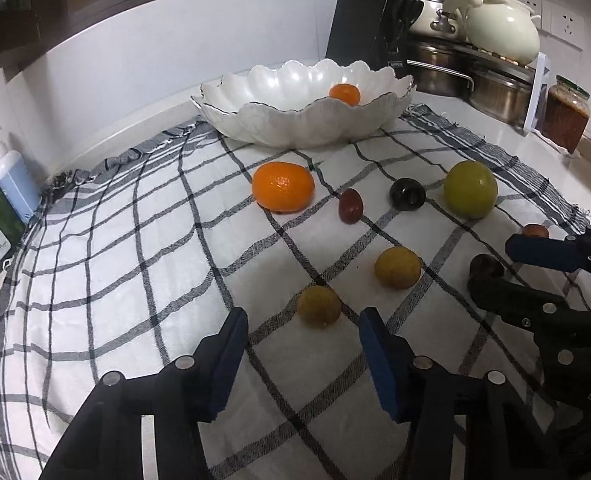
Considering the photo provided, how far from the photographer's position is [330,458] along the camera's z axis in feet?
0.29

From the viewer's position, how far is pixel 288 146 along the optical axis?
0.889 feet

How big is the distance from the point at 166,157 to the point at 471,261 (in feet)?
1.19

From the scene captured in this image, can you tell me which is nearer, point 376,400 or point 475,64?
point 376,400

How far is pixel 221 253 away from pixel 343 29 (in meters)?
0.44

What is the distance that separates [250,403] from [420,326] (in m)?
0.10

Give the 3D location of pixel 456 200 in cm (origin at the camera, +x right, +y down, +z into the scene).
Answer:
(12.5, -3.2, 17.5)

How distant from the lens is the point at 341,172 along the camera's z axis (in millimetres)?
240

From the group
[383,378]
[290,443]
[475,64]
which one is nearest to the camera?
[383,378]

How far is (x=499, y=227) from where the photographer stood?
17.3 cm

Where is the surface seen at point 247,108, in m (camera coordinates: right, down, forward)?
(-0.043, -0.116, 0.207)

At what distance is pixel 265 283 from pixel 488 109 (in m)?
0.53

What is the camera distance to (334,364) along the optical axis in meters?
0.12

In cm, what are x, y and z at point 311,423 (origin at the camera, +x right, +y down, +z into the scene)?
(0.7, 8.7, 10.3)

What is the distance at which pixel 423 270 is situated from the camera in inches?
6.15

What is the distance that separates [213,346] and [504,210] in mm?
254

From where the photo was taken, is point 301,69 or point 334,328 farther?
point 301,69

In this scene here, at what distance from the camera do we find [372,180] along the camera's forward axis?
22.7 centimetres

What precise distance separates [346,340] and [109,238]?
0.24 meters

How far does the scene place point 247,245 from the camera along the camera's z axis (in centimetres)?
18.7

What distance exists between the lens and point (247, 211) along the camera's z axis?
21.4cm

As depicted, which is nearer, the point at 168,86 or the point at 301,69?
the point at 168,86

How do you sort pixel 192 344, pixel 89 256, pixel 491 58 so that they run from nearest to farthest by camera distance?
pixel 192 344
pixel 89 256
pixel 491 58
